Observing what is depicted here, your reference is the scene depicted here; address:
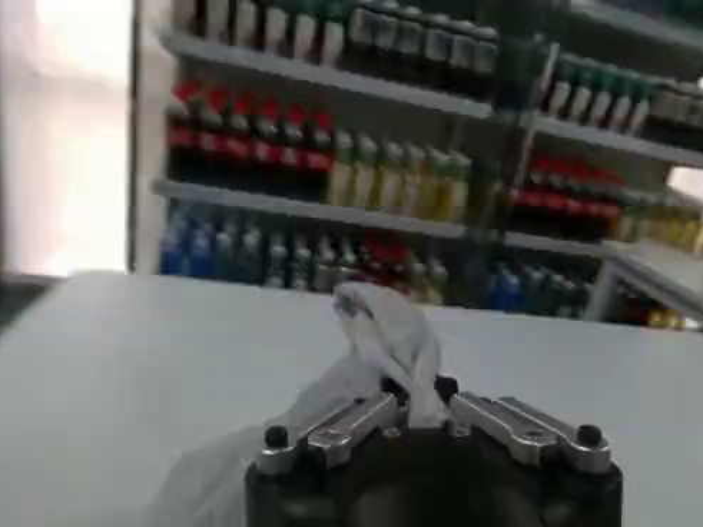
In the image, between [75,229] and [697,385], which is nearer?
[697,385]

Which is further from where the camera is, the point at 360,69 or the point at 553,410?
the point at 360,69

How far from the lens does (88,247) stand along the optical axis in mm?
1956

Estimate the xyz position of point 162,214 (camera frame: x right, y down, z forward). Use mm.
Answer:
(-599, -158, 1563)

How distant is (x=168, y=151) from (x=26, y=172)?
862 mm

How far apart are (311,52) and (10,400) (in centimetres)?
112.9

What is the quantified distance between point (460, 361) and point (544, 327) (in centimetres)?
20.5

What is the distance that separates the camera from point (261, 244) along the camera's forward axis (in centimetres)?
141.3

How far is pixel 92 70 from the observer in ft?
5.608

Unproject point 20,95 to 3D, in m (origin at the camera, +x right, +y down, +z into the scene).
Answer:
(-1.139, -0.582, 1.731)

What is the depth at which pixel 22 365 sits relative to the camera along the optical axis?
0.417 metres

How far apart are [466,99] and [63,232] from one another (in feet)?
5.225

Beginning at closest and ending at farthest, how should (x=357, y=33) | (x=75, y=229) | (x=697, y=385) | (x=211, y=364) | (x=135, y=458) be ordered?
1. (x=135, y=458)
2. (x=211, y=364)
3. (x=697, y=385)
4. (x=357, y=33)
5. (x=75, y=229)

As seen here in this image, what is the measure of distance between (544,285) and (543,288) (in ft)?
0.038

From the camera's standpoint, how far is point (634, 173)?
5.993 feet

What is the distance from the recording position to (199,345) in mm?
489

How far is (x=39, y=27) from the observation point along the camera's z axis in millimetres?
1662

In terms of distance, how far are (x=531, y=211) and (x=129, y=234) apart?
3.847 ft

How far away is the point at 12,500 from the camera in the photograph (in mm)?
301

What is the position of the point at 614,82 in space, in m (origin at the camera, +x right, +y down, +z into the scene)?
(0.817, -0.561, 1.398)

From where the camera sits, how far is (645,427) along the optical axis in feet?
1.567

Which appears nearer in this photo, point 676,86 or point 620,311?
point 676,86

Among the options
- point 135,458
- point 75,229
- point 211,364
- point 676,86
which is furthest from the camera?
point 75,229
